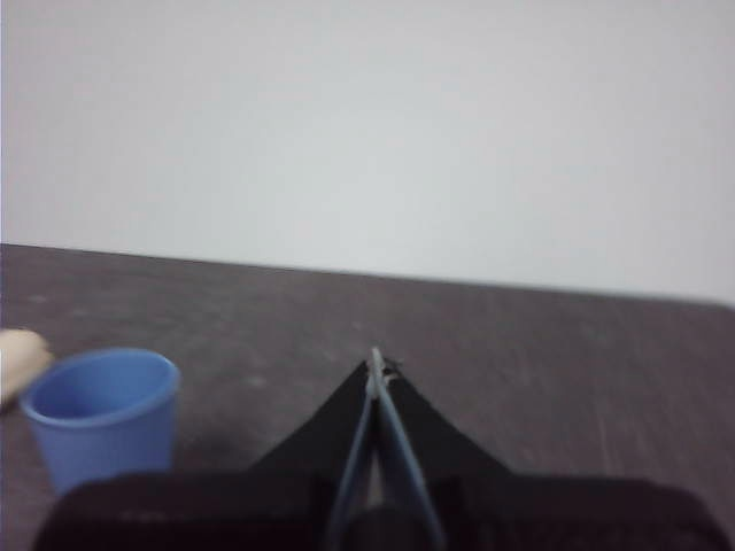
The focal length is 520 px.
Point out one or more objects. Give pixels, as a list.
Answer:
- cup (101, 417)

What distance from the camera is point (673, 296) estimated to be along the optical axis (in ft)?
2.515

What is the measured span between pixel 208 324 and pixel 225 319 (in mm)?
21

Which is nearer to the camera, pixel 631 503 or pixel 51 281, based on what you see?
pixel 631 503

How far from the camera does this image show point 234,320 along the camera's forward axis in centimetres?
63.0

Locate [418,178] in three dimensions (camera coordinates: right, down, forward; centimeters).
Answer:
(6.0, -13.7, 74.1)

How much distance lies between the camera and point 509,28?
659 millimetres

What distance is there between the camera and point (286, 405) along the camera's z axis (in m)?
0.475

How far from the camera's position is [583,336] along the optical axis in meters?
0.634

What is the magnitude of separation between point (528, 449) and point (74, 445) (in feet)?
1.087

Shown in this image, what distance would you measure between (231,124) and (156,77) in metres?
0.119

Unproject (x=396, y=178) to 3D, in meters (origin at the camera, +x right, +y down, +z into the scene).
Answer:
(0.029, -0.138, 0.745)

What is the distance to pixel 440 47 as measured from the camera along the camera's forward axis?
675mm

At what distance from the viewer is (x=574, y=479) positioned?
0.059m

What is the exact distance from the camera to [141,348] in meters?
0.559

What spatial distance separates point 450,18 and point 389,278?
0.363 m

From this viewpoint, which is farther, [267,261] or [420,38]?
[267,261]

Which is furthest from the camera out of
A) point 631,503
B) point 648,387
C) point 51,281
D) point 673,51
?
point 51,281
